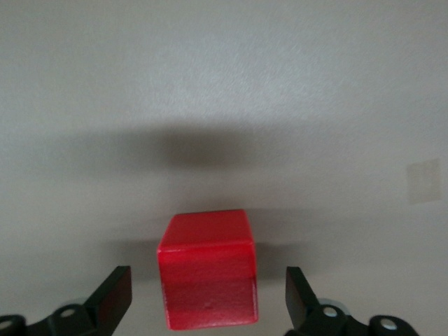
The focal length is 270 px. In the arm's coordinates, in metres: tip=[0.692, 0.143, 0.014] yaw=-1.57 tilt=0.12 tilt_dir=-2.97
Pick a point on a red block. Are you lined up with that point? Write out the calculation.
Red block: at (208, 270)
Going straight down, the gripper lands at: (209, 273)
Offset right in the image ≈ 0.001 m
Offset up in the image ≈ 0.015 m
Image right, in the arm's axes = (cos(yaw), sin(yaw)) = (cos(-1.57), sin(-1.57)) = (0.001, -1.000)
Image up, in the arm's axes = (-sin(yaw), cos(yaw)) = (1.000, 0.001)
Move = offset right × image right + offset up × image up = 0.001 × (0.001, -1.000) + 0.015 × (1.000, 0.001) = (0.015, -0.001) m
Goal = tip + move = (0.692, 0.143) + (0.015, -0.001) = (0.707, 0.142) m
Distance to move = √(0.015² + (-0.001)²) = 0.015 m
Lined up (within 0.02 m)? 0.015 < 0.02, so yes
